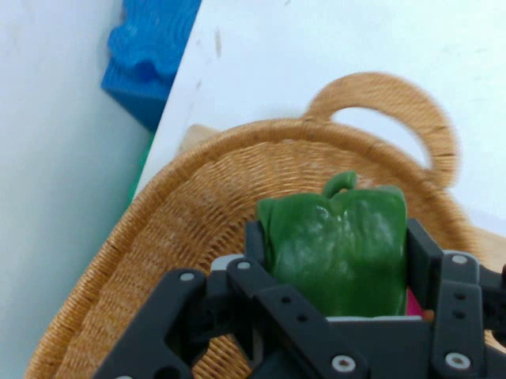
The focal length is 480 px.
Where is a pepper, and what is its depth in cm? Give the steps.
Location: (336, 248)
Edges: (265, 246), (405, 242)
Span in pixels = sqrt((405 - 265)**2 + (246 - 242)**2) = 140 px
Physical span ~ 5.0 cm
Distance = focal length * physical span / span in pixels = 480 * 5.0 / 140 = 17.1 cm
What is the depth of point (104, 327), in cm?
38.3
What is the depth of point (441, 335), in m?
0.10
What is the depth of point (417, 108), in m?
0.29
